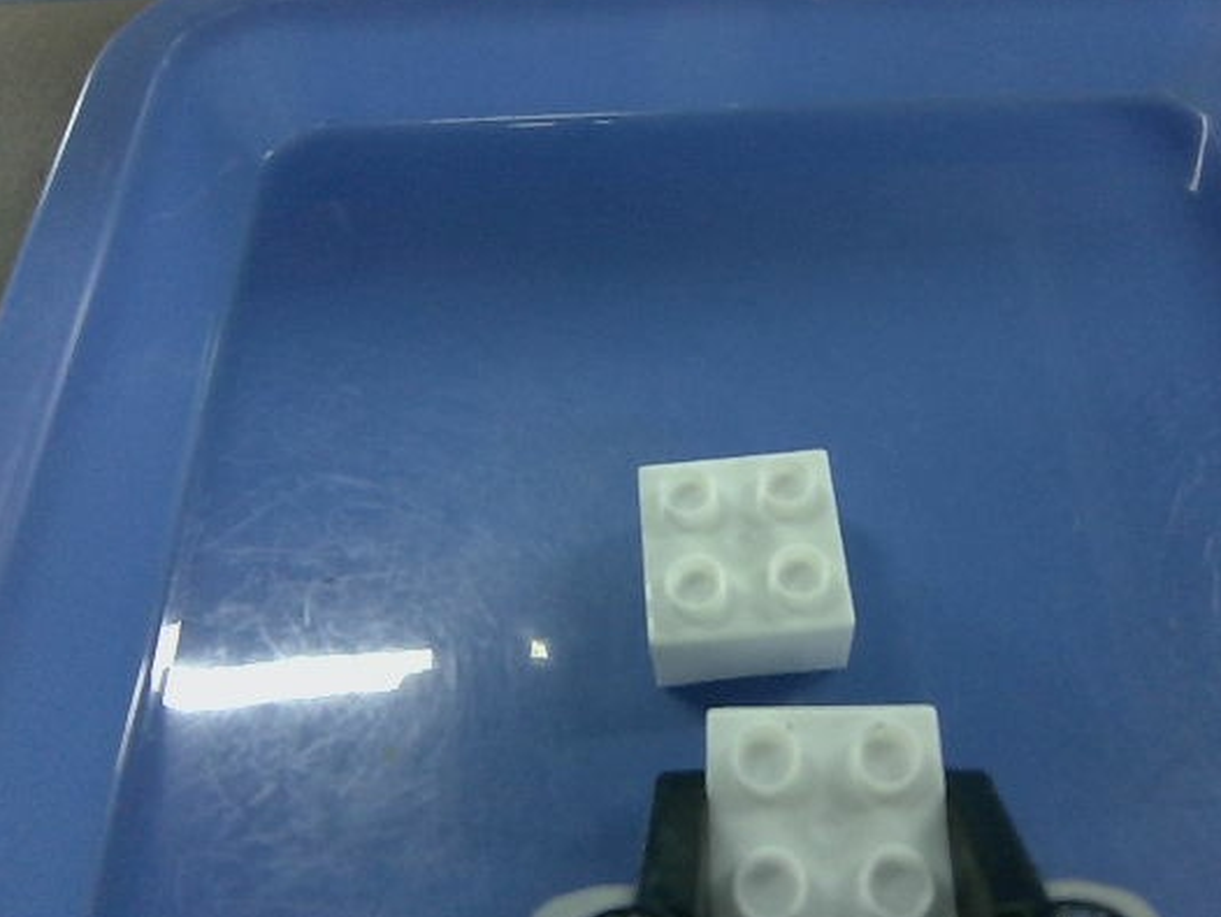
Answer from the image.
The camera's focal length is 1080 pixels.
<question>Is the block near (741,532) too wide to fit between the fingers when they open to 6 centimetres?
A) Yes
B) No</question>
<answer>B)</answer>
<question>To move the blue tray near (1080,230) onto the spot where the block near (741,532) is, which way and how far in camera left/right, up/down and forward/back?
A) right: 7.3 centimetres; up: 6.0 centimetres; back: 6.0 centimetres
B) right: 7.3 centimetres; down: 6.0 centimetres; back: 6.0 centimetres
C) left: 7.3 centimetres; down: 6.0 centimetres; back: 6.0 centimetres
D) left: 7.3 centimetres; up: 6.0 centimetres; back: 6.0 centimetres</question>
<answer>C)</answer>
